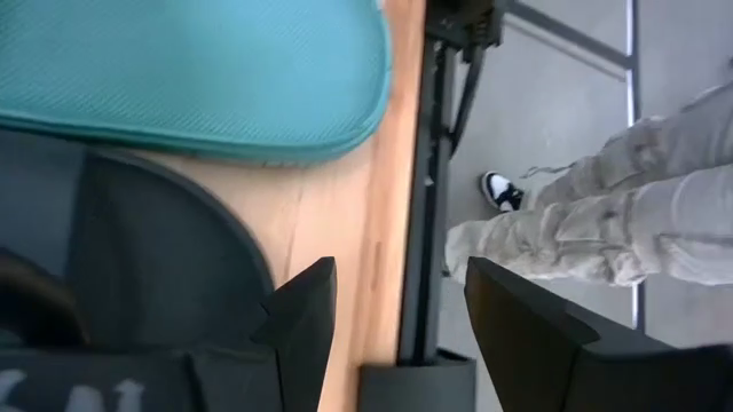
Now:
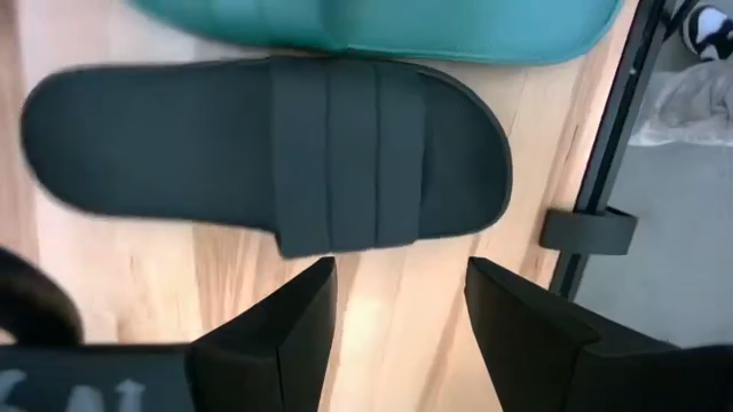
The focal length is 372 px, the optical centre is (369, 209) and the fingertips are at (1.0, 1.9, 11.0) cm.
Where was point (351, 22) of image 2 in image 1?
out of view
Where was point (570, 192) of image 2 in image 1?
[387, 338]
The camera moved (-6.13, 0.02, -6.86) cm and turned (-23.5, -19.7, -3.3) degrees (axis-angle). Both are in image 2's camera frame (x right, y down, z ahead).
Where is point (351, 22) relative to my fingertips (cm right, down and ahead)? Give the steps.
In image 1: out of view, so can't triangulate
Depth by eye: about 17.1 cm
Right of the camera = (x - centre x) * depth / focal length = (351 - 369) * 17.1 / 372 = -0.8 cm
Down from the camera = (y - centre y) * depth / focal length = (22 - 209) * 17.1 / 372 = -8.6 cm
From the fingertips = (right, down, depth) - fingertips = (-0.8, -8.6, 17.1) - (1.0, 1.9, 11.0) = (-1.8, -10.5, 6.1) cm
Would the fingertips close on that exact spot? no
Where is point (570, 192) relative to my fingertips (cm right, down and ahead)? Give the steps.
In image 1: (387, 338)
Lens distortion: small
Corrected for the turn = (387, 338) rotated by (23.5, 19.7, 3.3) degrees = (516, 187)
Disparity in x = 516 - 570 = -54 px
Pixels from centre = 516 - 369 = 147 px
Depth = (focal length * move right - pixels from centre * move ahead) / disparity = (372 * (-6.13) - 147 * (-6.86)) / (-54) = (-2280.36 - (-1008.42)) / (-54) = -1271.94 / (-54) = 23.6 cm
Right of the camera = (x - centre x) * depth / focal length = (570 - 369) * 23.6 / 372 = 12.8 cm
Down from the camera = (y - centre y) * depth / focal length = (192 - 209) * 23.6 / 372 = -1.1 cm
From the fingertips = (right, down, depth) - fingertips = (12.8, -1.1, 23.6) - (1.0, 1.9, 11.0) = (11.8, -3.0, 12.6) cm
Would the fingertips close on that exact spot? no
